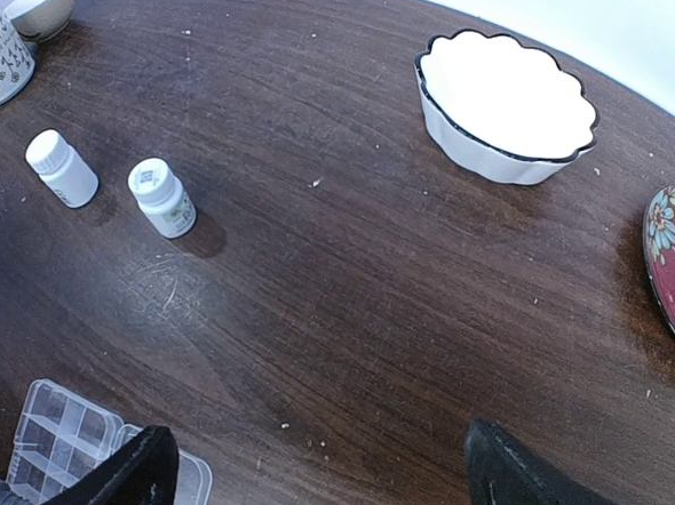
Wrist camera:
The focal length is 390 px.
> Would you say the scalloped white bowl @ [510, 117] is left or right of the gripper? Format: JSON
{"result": "right"}
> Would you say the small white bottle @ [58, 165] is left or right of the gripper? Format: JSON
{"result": "left"}
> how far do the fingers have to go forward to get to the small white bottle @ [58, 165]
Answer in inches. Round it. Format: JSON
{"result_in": 6}
